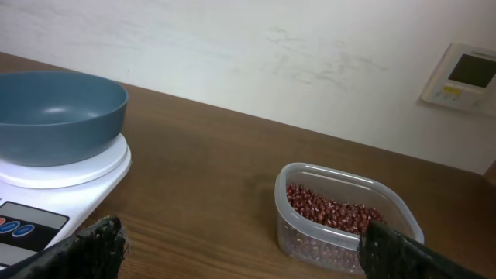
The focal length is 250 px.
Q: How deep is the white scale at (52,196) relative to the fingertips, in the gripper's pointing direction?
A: about 5.7 inches
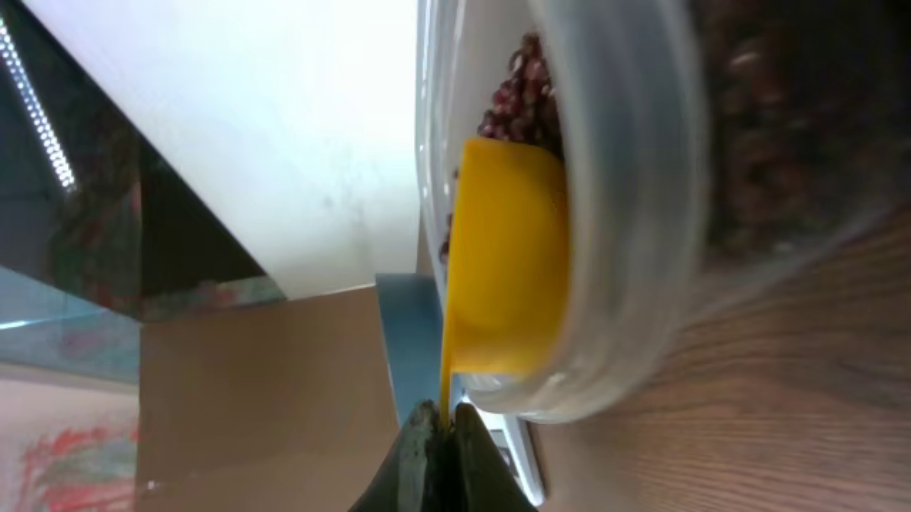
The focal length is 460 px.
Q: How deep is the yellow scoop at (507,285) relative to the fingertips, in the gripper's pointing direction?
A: about 0.7 inches
